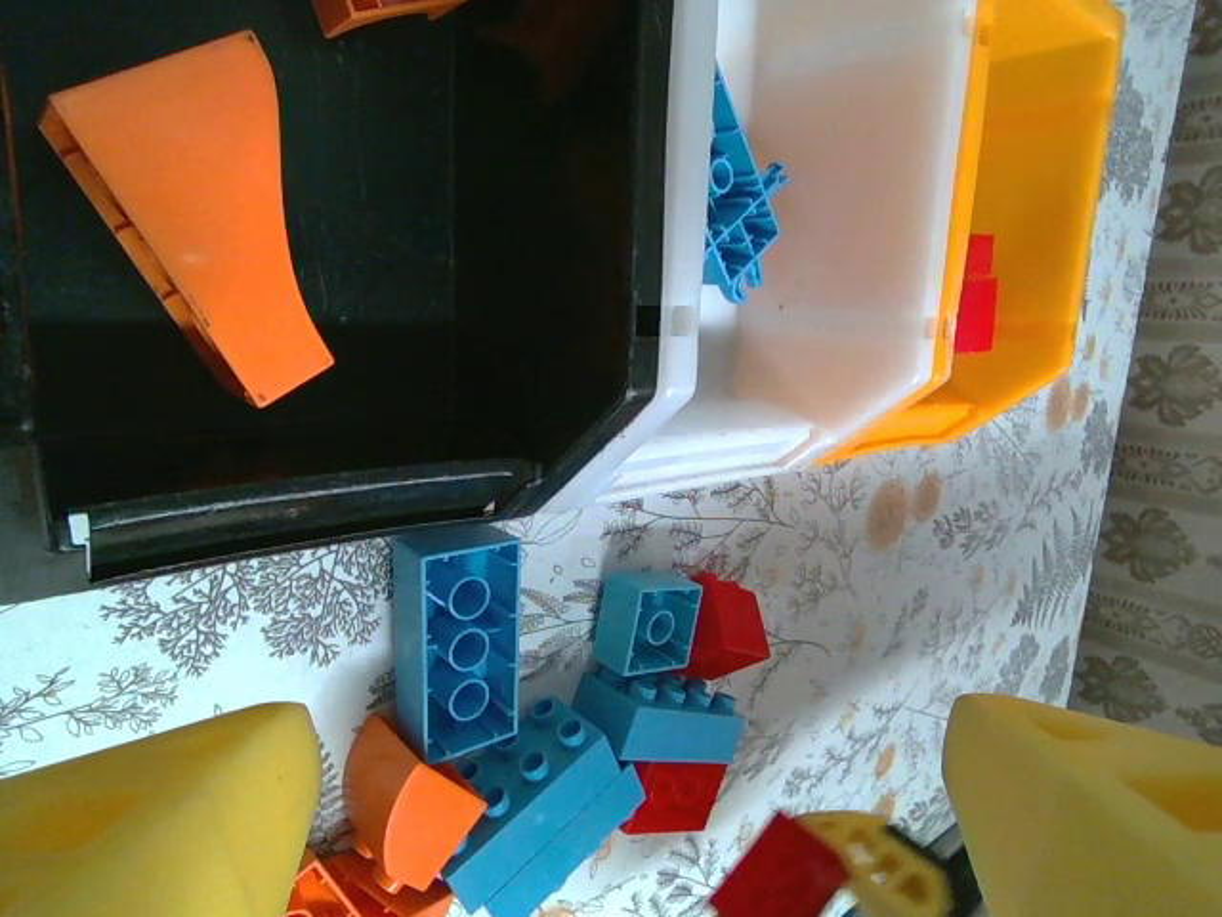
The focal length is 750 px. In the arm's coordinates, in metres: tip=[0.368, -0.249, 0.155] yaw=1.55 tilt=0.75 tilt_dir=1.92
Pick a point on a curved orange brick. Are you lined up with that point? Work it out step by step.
Curved orange brick: at (167, 142)
Going straight down, the gripper lands at: (333, 544)
Error right in the picture ≈ -0.025 m
Error up in the picture ≈ 0.084 m
Picture right, in the arm's axes = (cos(yaw), sin(yaw)) = (cos(1.55), sin(1.55)) = (0.021, 1.000)
Picture up, in the arm's axes = (-sin(yaw), cos(yaw)) = (-1.000, 0.021)
Move = error right × picture right + error up × picture up = -0.025 × (0.021, 1.000) + 0.084 × (-1.000, 0.021) = (-0.085, -0.023) m
Target = tip + move = (0.368, -0.249) + (-0.085, -0.023) = (0.283, -0.272) m
Distance to move = √((-0.085)² + (-0.023)²) = 0.088 m
Lined up (within 0.02 m)? 0.088 ≥ 0.02, so no
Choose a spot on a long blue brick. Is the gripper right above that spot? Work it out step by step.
Long blue brick: at (669, 717)
Going straight down, the gripper lands at: (333, 544)
Error right in the picture ≈ 0.112 m
Error up in the picture ≈ -0.090 m
Picture right, in the arm's axes = (cos(yaw), sin(yaw)) = (cos(1.55), sin(1.55)) = (0.021, 1.000)
Picture up, in the arm's axes = (-sin(yaw), cos(yaw)) = (-1.000, 0.021)
Move = error right × picture right + error up × picture up = 0.112 × (0.021, 1.000) + (-0.090) × (-1.000, 0.021) = (0.092, 0.110) m
Target = tip + move = (0.368, -0.249) + (0.092, 0.110) = (0.460, -0.139) m
Distance to move = √(0.092² + 0.110²) = 0.143 m
Lined up (within 0.02 m)? 0.143 ≥ 0.02, so no
